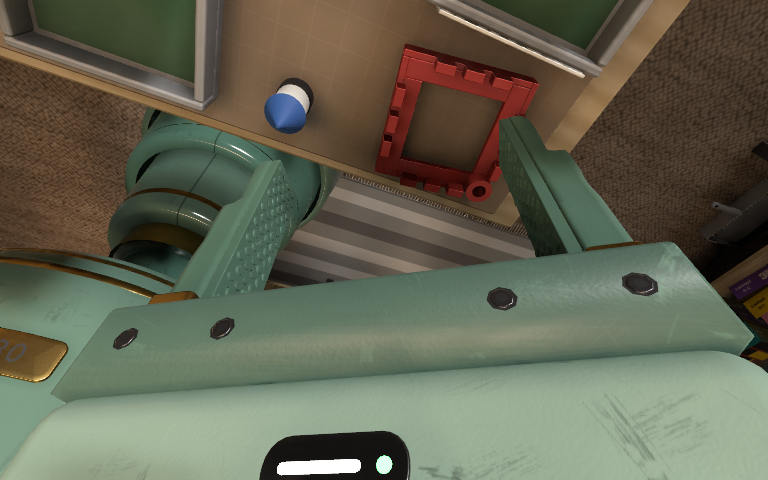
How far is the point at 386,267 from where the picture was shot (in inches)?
59.58

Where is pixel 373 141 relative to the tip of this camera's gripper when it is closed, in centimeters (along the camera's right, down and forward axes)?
(-1.0, -4.1, 12.2)

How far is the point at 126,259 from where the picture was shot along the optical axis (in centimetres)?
39.4

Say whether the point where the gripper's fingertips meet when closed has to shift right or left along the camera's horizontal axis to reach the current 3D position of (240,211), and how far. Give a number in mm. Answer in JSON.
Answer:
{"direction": "left", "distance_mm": 51}

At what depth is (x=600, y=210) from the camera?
88 mm

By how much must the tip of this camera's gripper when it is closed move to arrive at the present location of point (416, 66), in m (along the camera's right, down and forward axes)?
(0.018, -0.074, 0.074)

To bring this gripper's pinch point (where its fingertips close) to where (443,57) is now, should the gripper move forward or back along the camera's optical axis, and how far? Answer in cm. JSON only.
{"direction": "forward", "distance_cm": 7.2}

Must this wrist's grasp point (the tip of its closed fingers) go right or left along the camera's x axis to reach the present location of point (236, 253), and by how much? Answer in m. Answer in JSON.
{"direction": "left", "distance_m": 0.046}

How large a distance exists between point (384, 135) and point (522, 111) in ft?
0.303

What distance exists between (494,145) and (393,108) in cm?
7.6

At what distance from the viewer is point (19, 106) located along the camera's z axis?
111.5 cm

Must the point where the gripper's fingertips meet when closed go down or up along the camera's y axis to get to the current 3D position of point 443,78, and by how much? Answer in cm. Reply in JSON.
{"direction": "up", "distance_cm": 6.9}

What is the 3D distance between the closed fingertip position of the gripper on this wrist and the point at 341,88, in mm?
124

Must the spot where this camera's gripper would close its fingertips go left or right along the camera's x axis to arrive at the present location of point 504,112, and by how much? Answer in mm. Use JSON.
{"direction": "right", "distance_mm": 77}

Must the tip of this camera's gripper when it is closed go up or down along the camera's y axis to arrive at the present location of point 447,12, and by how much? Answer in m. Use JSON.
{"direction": "up", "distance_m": 0.084}

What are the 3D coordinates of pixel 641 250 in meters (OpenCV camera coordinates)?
(0.043, 0.002, 0.061)

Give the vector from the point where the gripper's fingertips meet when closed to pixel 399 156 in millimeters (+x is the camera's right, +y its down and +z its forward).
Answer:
(9, -29, 115)

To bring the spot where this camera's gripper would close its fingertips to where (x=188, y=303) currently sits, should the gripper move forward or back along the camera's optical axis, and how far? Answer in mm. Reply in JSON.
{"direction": "back", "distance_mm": 75}

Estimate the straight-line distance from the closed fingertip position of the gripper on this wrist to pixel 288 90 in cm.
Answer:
11.7

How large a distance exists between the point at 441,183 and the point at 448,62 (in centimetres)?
8.8
